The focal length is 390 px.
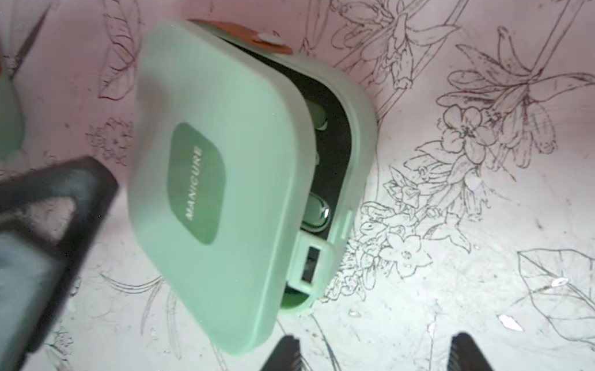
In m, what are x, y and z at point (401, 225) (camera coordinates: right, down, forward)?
(0.046, 0.016, 0.164)

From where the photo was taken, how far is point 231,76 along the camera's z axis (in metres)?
0.138

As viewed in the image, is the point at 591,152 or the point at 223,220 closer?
the point at 591,152

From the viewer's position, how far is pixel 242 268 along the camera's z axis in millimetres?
147

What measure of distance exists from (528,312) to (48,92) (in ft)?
0.996

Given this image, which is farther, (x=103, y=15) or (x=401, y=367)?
(x=103, y=15)

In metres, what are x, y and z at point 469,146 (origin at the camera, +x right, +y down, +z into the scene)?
(0.066, -0.014, 0.139)

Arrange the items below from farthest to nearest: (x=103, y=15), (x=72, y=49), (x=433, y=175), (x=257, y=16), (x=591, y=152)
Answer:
(x=72, y=49) → (x=103, y=15) → (x=257, y=16) → (x=433, y=175) → (x=591, y=152)

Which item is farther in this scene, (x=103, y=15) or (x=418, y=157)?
(x=103, y=15)

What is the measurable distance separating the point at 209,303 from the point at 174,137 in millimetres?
63

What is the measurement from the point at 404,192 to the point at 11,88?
28.2 cm

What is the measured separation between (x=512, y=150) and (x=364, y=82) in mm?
64

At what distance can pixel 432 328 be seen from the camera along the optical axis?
0.170 meters

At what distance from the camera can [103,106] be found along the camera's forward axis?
256 millimetres

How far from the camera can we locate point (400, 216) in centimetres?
16.4

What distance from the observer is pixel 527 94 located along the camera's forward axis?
0.122 metres

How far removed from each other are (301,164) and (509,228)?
0.084 metres

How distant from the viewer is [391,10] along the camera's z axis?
14.2 cm

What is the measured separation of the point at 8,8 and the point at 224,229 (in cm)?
24.1

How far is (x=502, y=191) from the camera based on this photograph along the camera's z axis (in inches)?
5.37

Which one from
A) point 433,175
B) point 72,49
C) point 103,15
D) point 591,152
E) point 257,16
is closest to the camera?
point 591,152

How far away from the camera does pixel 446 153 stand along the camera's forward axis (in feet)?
0.475

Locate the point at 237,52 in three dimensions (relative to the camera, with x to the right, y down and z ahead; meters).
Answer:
(-0.020, -0.045, 0.141)
